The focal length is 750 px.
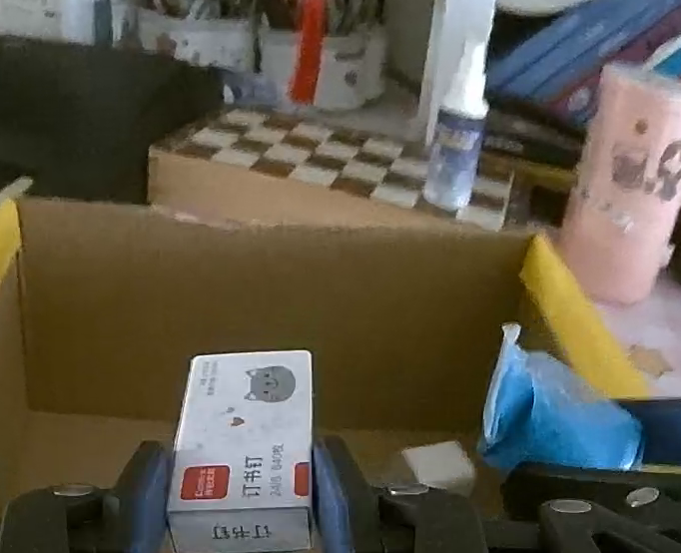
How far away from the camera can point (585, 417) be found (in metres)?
0.17

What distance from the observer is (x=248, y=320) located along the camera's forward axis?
328 mm

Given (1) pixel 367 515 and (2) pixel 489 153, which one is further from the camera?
(2) pixel 489 153

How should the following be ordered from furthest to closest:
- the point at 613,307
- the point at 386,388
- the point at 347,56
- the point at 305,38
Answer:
the point at 347,56 → the point at 305,38 → the point at 613,307 → the point at 386,388

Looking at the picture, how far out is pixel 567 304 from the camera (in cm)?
29.1

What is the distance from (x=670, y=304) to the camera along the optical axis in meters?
0.54

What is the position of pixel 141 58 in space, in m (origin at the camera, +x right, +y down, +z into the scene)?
(-0.187, -0.210, 0.675)

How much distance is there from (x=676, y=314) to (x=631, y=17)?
28.0cm

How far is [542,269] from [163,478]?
222 millimetres

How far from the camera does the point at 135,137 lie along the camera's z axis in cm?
55.9

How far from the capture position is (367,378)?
35.2cm

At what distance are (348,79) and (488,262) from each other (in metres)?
0.50

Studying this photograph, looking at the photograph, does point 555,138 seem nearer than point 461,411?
No

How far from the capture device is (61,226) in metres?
0.30

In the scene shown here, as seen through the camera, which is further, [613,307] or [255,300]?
[613,307]

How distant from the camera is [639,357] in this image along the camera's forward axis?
0.47 metres

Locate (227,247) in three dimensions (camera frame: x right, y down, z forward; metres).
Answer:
(-0.047, -0.012, 0.309)

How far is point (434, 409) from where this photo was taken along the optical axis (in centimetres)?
36.6

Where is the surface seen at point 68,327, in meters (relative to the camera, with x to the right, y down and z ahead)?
(-0.122, 0.023, 0.319)

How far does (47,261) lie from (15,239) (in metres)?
0.02

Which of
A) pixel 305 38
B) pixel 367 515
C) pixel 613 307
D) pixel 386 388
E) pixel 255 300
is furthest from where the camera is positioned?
pixel 305 38

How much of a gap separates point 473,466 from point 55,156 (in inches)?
15.03

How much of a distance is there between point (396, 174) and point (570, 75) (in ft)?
0.75
